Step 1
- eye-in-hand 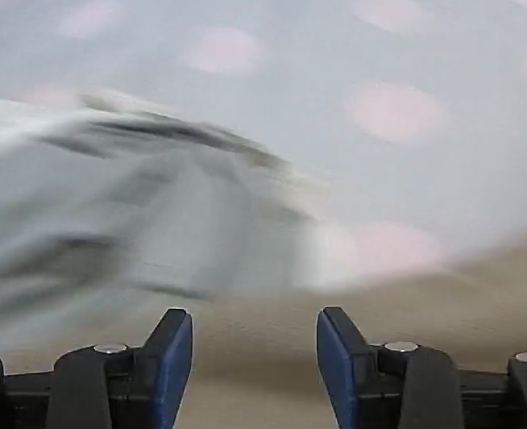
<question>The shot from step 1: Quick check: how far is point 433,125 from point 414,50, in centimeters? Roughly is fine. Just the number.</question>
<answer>10</answer>
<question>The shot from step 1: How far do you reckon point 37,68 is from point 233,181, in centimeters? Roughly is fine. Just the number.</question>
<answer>31</answer>
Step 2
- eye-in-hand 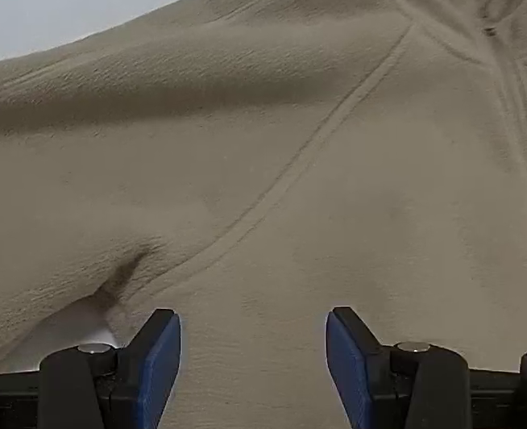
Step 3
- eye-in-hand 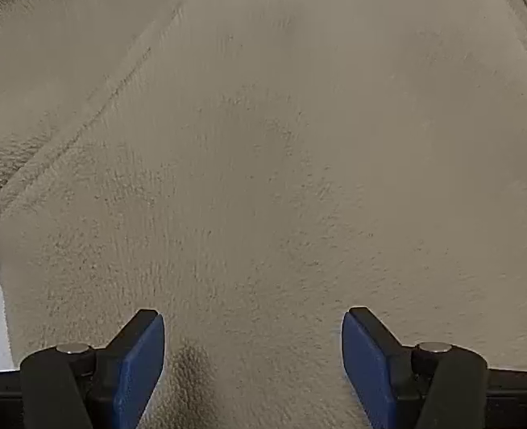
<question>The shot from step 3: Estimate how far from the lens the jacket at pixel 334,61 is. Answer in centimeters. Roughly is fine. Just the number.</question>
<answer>24</answer>
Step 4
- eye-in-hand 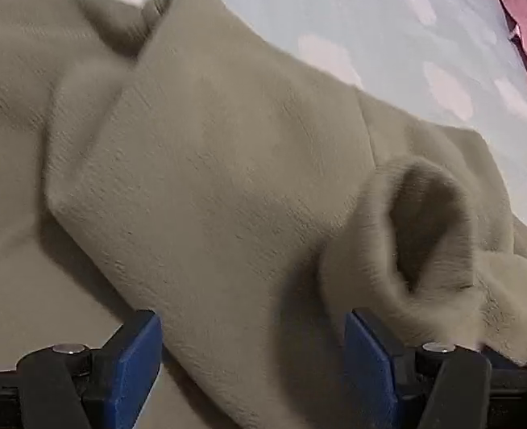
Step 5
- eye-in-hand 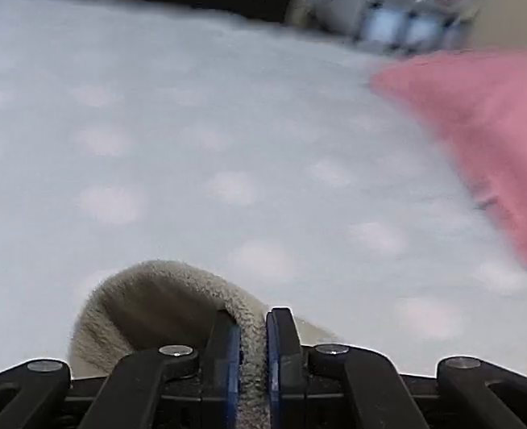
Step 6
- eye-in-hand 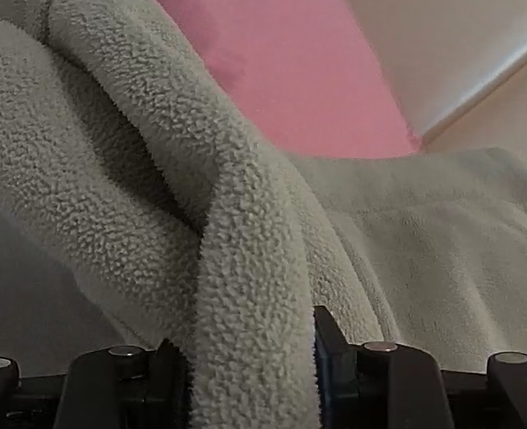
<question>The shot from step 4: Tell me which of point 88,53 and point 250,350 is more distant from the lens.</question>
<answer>point 88,53</answer>
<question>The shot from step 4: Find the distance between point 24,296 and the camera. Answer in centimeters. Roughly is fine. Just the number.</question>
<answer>21</answer>
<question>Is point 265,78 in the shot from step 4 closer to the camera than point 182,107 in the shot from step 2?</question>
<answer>Yep</answer>
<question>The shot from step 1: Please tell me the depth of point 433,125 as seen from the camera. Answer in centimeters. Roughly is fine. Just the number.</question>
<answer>49</answer>
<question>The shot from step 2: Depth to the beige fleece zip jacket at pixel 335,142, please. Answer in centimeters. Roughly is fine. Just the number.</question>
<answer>34</answer>
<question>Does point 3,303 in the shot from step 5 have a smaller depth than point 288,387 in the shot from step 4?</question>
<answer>Nope</answer>
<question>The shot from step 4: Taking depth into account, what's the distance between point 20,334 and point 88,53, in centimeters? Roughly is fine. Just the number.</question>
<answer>15</answer>
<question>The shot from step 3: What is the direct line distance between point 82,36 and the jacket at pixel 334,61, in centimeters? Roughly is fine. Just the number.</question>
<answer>11</answer>
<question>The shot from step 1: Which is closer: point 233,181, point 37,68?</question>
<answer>point 233,181</answer>
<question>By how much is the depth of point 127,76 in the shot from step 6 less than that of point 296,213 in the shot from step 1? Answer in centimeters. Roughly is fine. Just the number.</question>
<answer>26</answer>
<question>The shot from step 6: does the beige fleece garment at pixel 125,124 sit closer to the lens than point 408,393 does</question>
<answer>Nope</answer>
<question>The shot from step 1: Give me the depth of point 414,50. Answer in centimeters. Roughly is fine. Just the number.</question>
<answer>55</answer>
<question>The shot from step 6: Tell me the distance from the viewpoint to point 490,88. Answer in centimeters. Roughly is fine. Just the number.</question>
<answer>80</answer>
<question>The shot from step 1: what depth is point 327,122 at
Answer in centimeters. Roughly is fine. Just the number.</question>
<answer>49</answer>
